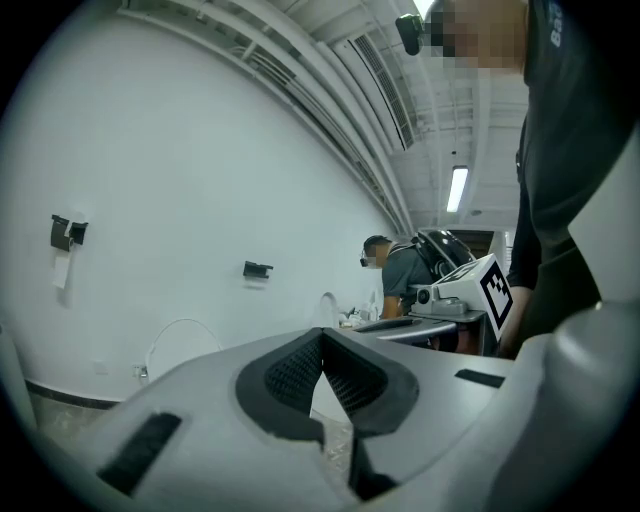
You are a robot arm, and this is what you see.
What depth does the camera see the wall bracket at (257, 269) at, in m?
Its depth is about 1.033 metres.
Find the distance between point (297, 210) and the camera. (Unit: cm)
It's about 132.1 centimetres away.
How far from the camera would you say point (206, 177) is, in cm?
Roughly 73.8 centimetres from the viewpoint.
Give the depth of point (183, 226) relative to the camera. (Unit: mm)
Its depth is about 672 millimetres.
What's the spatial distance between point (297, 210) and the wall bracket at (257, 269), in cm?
63.1 centimetres or so.
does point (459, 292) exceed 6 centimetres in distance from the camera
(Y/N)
Y
